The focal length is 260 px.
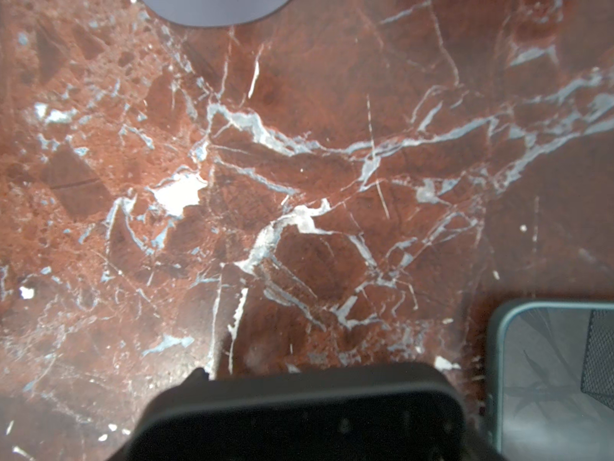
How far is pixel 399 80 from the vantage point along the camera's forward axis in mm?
100

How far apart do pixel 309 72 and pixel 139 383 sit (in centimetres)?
13.6

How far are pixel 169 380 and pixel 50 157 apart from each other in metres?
0.101

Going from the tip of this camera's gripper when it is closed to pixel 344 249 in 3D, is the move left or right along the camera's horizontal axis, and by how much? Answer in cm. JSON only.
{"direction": "right", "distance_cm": 1.7}

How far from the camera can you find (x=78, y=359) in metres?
0.106

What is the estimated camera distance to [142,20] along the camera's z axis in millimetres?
107

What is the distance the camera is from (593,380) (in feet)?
0.295

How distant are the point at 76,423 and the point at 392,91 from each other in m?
0.179

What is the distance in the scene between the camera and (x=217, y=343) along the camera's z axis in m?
0.103

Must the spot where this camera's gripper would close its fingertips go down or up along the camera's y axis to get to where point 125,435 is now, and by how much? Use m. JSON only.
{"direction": "down", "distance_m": 0.028}

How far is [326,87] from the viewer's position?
0.333ft

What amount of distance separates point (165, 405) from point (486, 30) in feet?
0.512

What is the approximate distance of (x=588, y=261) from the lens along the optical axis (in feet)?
0.310

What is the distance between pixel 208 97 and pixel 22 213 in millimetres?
93

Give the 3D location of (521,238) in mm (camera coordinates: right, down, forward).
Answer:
(78, 3, 96)

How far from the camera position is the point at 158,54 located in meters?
0.106

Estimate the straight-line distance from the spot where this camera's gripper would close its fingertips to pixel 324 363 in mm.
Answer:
12

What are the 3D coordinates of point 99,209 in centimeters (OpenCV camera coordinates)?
(-8.6, -0.8, 10.7)

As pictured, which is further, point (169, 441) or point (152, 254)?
point (152, 254)

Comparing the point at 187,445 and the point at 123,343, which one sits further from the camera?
the point at 123,343

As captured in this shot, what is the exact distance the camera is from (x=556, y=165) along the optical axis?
0.096 meters

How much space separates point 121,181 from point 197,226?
37mm

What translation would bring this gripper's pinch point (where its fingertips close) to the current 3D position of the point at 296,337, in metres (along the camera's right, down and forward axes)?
(-0.002, -0.012, 0.007)

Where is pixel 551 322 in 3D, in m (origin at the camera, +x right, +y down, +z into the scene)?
(0.082, 0.029, 0.088)
